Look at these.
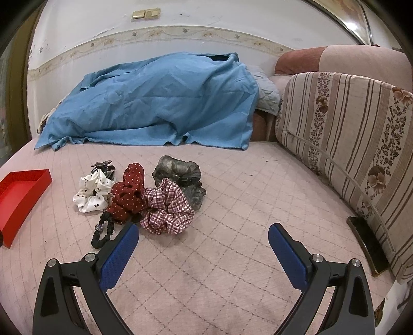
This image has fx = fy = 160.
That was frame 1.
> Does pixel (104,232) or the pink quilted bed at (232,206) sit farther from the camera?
Of pixel (104,232) and the pink quilted bed at (232,206), the camera is farther from the pink quilted bed at (232,206).
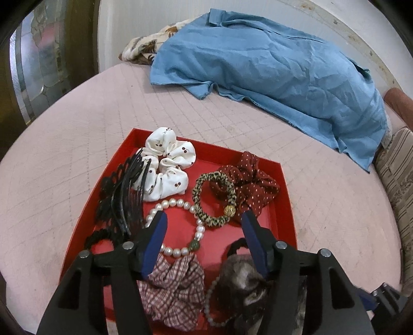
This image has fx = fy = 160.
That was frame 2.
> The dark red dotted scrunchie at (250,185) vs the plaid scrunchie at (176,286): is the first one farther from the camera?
yes
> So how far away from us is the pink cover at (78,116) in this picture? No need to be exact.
Seen from the camera, the pink cover at (78,116) lies at a depth of 267 mm.
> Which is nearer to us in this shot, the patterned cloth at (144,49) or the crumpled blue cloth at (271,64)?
Between the patterned cloth at (144,49) and the crumpled blue cloth at (271,64), the lens is nearest to the crumpled blue cloth.
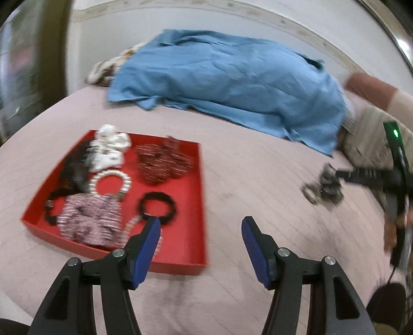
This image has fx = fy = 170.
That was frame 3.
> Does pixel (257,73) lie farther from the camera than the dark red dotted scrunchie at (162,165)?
yes
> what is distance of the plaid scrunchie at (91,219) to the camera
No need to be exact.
The plaid scrunchie at (91,219) sits 148 mm from the camera.
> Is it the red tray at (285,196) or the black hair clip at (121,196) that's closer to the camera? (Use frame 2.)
Between the black hair clip at (121,196) and the red tray at (285,196), the nearer to the camera turns out to be the black hair clip.
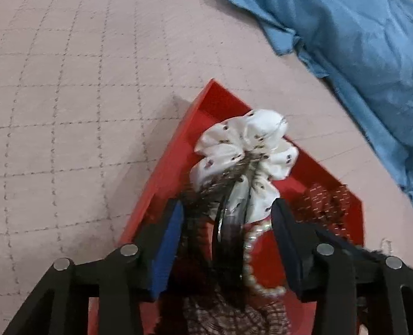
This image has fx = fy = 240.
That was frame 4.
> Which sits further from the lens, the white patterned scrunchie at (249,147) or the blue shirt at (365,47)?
Comparing how far the blue shirt at (365,47) and the white patterned scrunchie at (249,147) are from the camera, the farther is the blue shirt.
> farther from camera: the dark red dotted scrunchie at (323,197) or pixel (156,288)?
Out of the dark red dotted scrunchie at (323,197) and pixel (156,288), the one further from the camera is the dark red dotted scrunchie at (323,197).
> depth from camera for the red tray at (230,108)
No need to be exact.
The red tray at (230,108) is at a depth of 200 mm.
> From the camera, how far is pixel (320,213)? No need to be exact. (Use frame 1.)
From the look of it, pixel (320,213) is 263 mm from the camera.
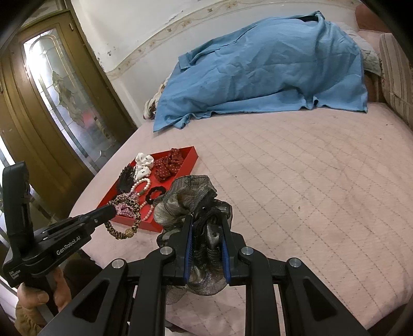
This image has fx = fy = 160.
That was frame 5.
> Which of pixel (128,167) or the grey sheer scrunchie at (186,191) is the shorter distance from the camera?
In the depth comparison of pixel (128,167) and the grey sheer scrunchie at (186,191), the closer one is the grey sheer scrunchie at (186,191).
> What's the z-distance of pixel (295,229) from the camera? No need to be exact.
Measured from the camera, pixel (295,229) is 194 mm away.
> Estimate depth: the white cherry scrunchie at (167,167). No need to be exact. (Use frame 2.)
From the look of it, the white cherry scrunchie at (167,167) is 195 mm from the camera.
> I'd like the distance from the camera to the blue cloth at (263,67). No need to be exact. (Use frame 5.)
The distance from the camera to the blue cloth at (263,67) comes out to 432 mm.
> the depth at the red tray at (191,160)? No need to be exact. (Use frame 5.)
From the look of it, the red tray at (191,160) is 403 mm from the camera.
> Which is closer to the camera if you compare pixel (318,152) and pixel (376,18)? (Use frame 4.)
Comparing pixel (318,152) and pixel (376,18), the smaller distance from the camera belongs to pixel (318,152).
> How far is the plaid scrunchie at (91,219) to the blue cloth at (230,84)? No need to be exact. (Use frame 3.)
The segment joining the plaid scrunchie at (91,219) and the blue cloth at (230,84) has a length of 558 mm.
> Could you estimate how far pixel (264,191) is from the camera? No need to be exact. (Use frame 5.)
Pixel (264,191) appears at a camera distance of 268 mm.
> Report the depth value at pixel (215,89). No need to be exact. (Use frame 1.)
The distance between the lens and pixel (215,89) is 508 mm.
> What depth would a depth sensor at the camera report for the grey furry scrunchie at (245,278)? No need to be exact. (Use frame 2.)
Relative to the camera, the grey furry scrunchie at (245,278) sits at a depth of 106 mm.
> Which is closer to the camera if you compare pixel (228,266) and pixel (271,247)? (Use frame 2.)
From the camera's viewpoint, the closer of pixel (228,266) and pixel (271,247) is pixel (271,247).
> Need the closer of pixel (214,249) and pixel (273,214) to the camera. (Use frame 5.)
From the camera's viewpoint, the closer of pixel (214,249) and pixel (273,214) is pixel (214,249).
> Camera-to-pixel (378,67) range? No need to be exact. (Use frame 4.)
Pixel (378,67) lies at roughly 367 mm from the camera.
